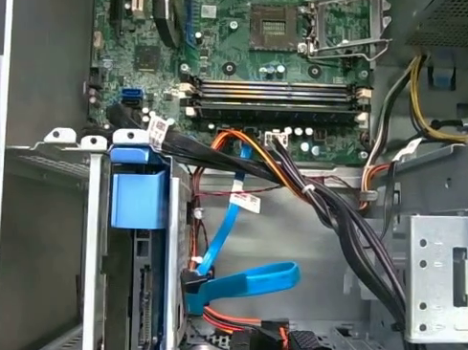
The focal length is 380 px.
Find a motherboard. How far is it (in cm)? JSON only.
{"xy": [205, 47], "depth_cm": 33.5}
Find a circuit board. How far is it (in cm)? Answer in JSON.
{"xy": [226, 1], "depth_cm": 33.7}
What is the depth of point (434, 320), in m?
0.18
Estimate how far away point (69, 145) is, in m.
0.19
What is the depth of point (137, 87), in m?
0.33
